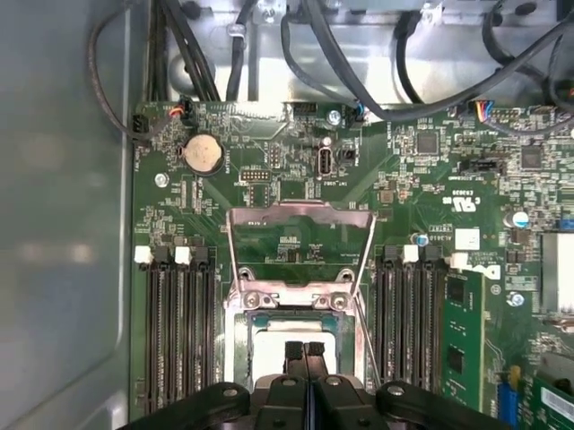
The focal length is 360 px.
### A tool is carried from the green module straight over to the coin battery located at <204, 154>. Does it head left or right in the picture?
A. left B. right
A.

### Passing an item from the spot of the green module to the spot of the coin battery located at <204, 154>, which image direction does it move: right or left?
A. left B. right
A.

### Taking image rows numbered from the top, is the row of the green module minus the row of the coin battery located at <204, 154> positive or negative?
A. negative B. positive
B.

